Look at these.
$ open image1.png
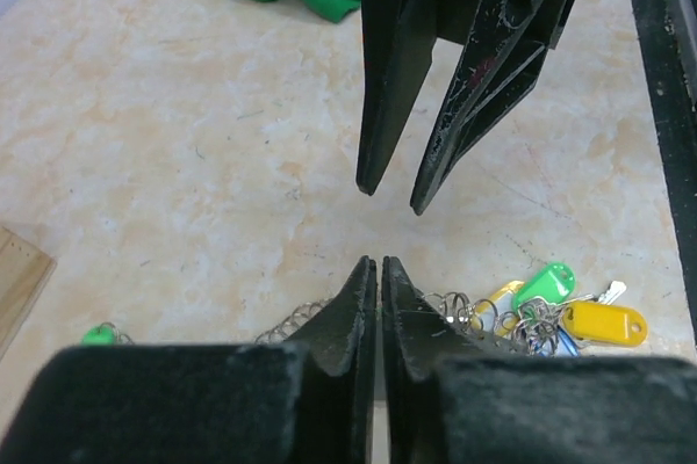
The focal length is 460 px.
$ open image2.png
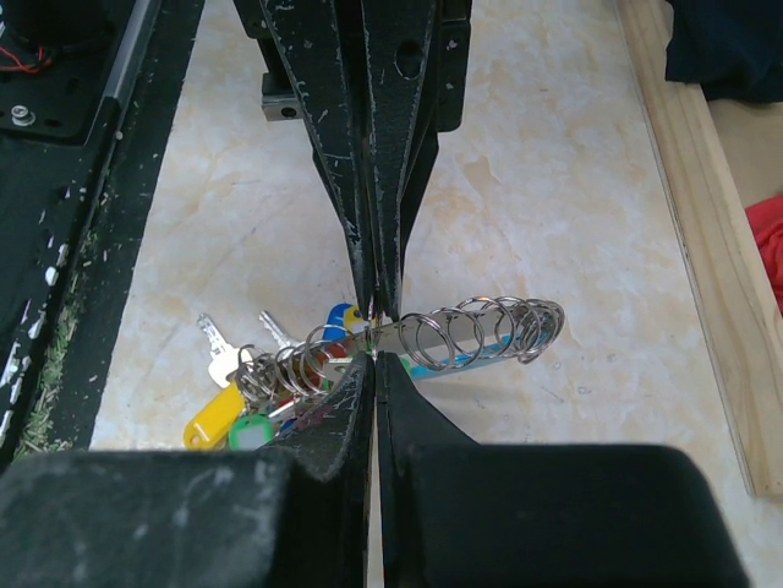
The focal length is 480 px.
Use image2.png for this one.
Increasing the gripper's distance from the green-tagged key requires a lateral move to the right.
